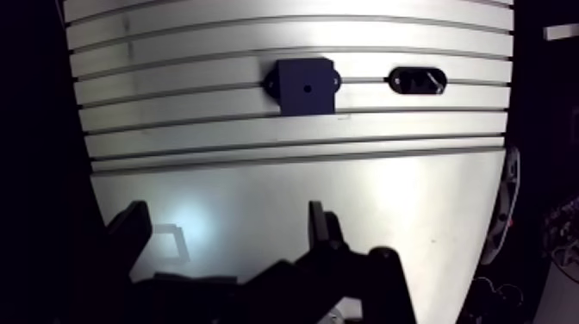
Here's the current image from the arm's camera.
The spot at pixel (319,152) sits 21.6 in from the camera.
The spot at pixel (398,232) sits deeper in the scene than the spot at pixel (92,132), by 3.4 in.
The distance between the camera and the spot at pixel (402,246) comes out to 24.3 in.
The camera is separated from the spot at pixel (420,61) by 19.2 in.
As the crow flies, the spot at pixel (433,285) to the spot at pixel (402,246) is 6.3 in.
The camera sees the spot at pixel (405,194) at a depth of 22.5 in.
The camera sees the spot at pixel (433,285) at a depth of 26.3 in.
